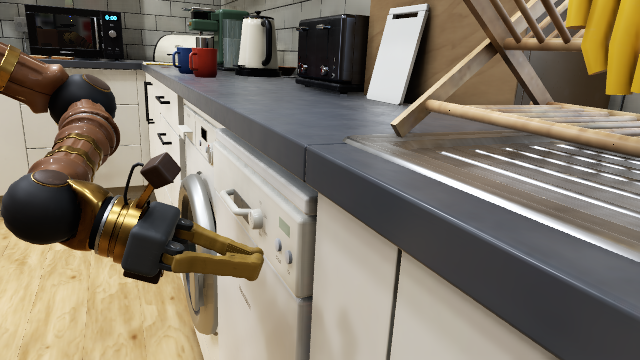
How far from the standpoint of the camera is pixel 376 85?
905 millimetres

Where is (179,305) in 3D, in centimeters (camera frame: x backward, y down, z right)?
(-173.9, 50.8, -56.9)

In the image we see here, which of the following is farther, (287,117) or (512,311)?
(287,117)

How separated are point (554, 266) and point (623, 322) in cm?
3.3

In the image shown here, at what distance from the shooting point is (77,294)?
5.837ft

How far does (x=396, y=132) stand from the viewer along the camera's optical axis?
470 millimetres

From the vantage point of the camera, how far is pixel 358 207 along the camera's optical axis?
1.094 feet

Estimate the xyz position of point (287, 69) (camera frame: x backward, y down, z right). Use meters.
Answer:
(-1.832, -0.471, -0.139)

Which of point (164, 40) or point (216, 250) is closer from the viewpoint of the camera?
point (216, 250)

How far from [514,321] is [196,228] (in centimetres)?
36.1

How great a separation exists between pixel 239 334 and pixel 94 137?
1.391ft

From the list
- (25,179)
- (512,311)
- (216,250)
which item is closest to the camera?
(512,311)

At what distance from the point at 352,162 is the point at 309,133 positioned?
13.6 centimetres

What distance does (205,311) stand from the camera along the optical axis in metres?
1.051

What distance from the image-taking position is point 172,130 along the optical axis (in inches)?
61.32

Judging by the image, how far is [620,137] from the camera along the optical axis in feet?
0.956

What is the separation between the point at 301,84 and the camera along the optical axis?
1.215 meters

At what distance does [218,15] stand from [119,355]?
141.6cm

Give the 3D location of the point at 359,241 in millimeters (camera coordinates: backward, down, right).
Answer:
(-376, 54, 35)

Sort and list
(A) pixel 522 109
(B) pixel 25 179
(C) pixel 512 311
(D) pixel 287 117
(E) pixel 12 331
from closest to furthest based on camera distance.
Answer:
(C) pixel 512 311, (B) pixel 25 179, (A) pixel 522 109, (D) pixel 287 117, (E) pixel 12 331

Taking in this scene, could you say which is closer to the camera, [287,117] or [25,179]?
[25,179]

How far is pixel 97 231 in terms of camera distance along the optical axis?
0.410m

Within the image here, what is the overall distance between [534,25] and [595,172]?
15.3cm
